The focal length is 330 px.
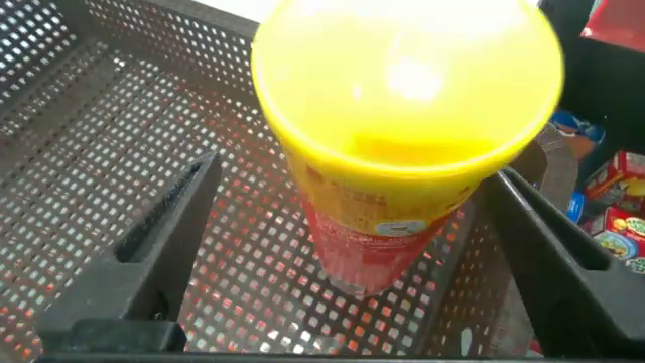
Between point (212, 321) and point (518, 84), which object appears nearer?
point (518, 84)

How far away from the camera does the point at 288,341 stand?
249 mm

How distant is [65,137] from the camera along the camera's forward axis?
1.087ft

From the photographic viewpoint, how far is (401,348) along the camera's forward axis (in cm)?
24.2

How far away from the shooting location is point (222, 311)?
26.1cm

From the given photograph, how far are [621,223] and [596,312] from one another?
52.0 cm

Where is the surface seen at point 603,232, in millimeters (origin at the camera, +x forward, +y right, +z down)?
(457, 391, 63)

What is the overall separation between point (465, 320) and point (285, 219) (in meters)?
0.155

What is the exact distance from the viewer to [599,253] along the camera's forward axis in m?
0.081

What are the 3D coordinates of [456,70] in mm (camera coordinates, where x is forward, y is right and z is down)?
(79, 32, -28)

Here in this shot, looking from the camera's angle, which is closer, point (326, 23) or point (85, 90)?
point (326, 23)

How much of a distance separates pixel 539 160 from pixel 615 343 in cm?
18.4

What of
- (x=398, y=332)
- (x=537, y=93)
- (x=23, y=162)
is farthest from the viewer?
(x=23, y=162)

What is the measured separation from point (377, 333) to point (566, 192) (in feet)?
0.519

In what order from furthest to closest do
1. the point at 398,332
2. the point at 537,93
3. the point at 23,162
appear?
the point at 23,162 → the point at 398,332 → the point at 537,93

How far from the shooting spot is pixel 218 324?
0.257 meters

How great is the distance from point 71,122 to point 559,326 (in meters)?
0.420

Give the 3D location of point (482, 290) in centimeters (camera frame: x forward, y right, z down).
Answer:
(20.5, 10.0, 6.5)

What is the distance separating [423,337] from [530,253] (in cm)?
17.5

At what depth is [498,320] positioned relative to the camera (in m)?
0.178

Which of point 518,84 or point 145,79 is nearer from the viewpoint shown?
point 518,84

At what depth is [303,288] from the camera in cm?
26.4

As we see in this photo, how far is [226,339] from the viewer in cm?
25.2
